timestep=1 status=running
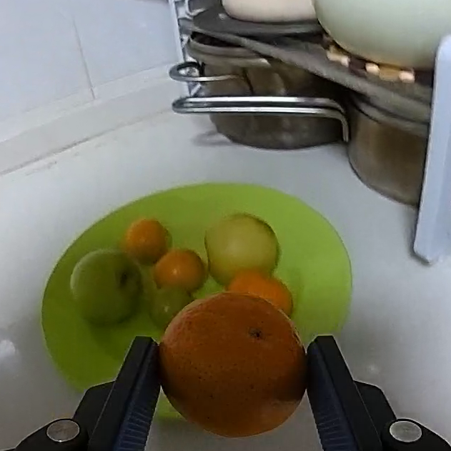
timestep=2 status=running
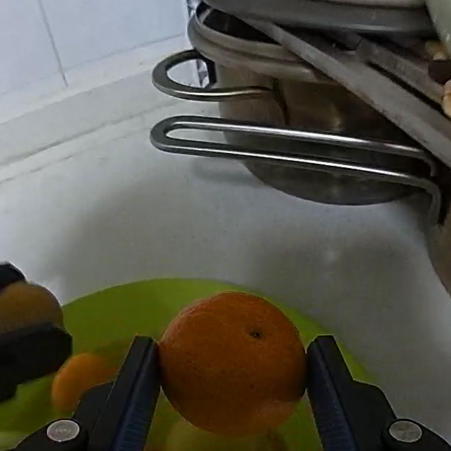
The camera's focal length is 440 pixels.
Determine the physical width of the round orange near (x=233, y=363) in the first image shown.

1.5 in

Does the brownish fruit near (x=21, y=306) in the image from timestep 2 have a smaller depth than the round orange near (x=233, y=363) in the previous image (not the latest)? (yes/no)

no

